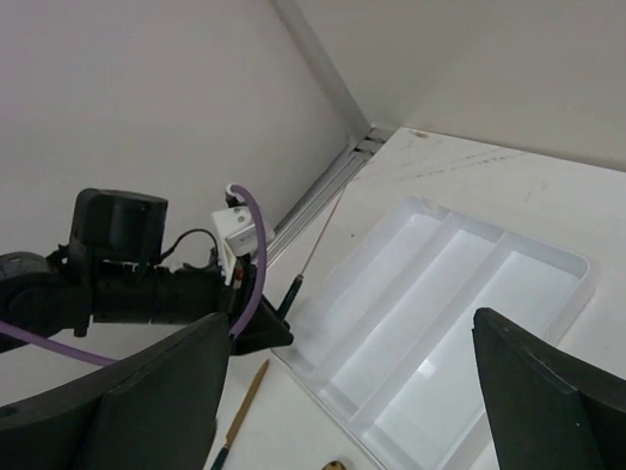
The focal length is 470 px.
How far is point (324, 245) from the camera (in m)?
0.694
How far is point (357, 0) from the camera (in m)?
0.602
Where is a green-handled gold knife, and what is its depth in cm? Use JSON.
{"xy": [223, 456], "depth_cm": 54.1}
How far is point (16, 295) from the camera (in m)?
0.352
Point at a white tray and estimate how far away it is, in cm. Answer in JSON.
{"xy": [382, 352], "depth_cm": 52.6}
